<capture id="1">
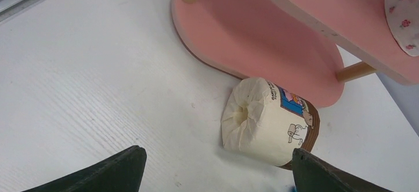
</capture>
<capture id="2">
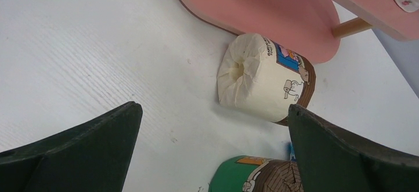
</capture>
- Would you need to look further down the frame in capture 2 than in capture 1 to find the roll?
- No.
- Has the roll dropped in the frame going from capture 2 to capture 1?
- Yes.
